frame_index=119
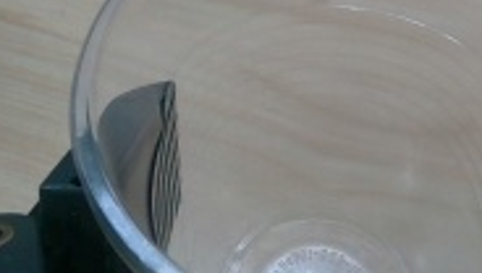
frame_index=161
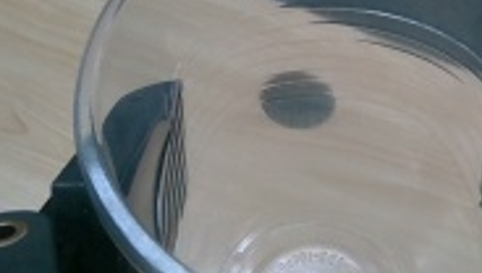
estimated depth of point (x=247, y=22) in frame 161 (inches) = 5
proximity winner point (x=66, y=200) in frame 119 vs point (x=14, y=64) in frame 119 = point (x=66, y=200) in frame 119
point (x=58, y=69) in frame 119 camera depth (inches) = 10
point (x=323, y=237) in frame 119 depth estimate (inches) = 7
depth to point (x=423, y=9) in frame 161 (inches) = 5
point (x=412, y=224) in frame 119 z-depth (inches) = 6
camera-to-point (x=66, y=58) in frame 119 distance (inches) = 10
